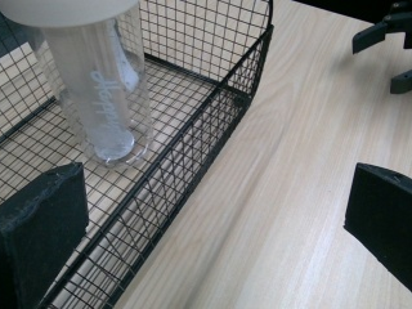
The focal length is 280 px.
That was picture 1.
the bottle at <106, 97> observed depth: 19.5 cm
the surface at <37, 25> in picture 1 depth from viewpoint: 14.4 cm
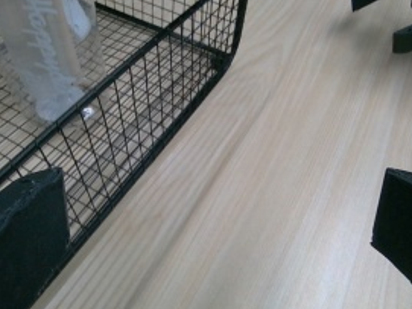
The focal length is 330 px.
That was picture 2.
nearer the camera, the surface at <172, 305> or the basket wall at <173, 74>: the surface at <172, 305>
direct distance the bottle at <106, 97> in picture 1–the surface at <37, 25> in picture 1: 6.2 cm
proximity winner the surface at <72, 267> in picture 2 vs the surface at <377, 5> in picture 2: the surface at <72, 267> in picture 2
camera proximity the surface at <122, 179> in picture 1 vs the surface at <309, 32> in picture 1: the surface at <122, 179> in picture 1
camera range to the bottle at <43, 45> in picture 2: 19.5 cm
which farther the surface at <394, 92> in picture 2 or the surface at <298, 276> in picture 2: the surface at <394, 92> in picture 2
